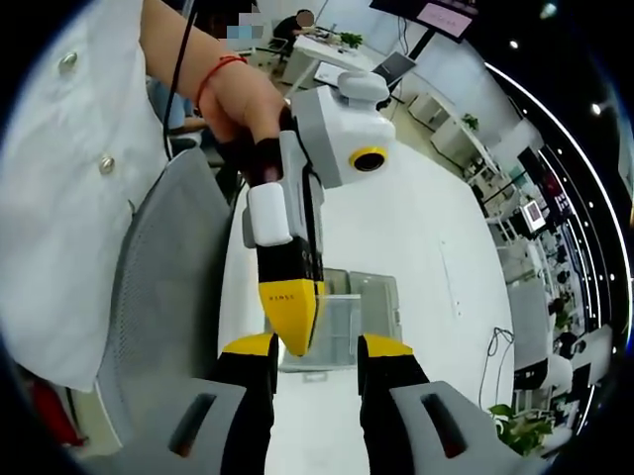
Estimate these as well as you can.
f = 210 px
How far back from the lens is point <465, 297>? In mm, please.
524 millimetres.
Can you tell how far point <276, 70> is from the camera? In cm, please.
238.8 centimetres.
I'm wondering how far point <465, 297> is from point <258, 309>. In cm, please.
60.0 centimetres.
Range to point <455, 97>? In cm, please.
330.5 centimetres.
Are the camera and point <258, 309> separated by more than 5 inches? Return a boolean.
True
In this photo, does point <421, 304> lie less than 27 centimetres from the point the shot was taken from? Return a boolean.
False
